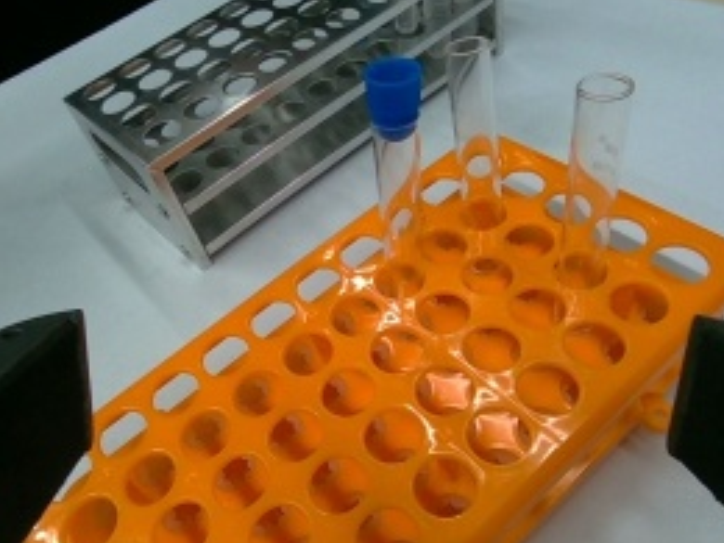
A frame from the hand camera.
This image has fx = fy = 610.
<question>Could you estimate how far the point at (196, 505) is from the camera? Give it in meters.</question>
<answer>0.184 meters</answer>
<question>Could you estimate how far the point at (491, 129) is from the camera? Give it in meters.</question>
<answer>0.222 meters</answer>
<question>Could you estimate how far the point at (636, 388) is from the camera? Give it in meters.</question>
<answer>0.188 meters</answer>
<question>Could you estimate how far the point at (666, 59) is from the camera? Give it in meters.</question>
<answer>0.370 meters</answer>
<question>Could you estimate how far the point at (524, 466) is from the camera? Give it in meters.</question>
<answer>0.175 meters</answer>
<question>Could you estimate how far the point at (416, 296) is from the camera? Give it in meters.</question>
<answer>0.222 meters</answer>
